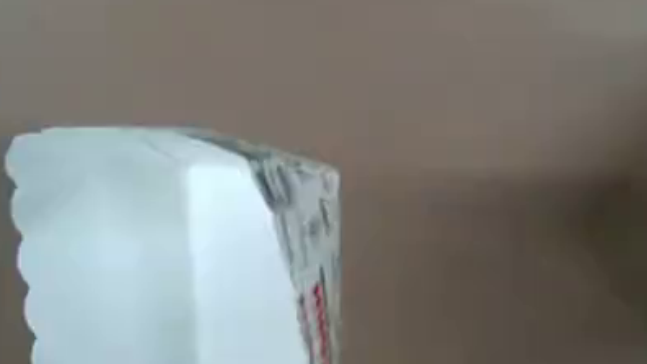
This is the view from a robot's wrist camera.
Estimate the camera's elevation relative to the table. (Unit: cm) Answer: It's 31.5 cm up.
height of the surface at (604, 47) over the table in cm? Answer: It's 0.0 cm up.
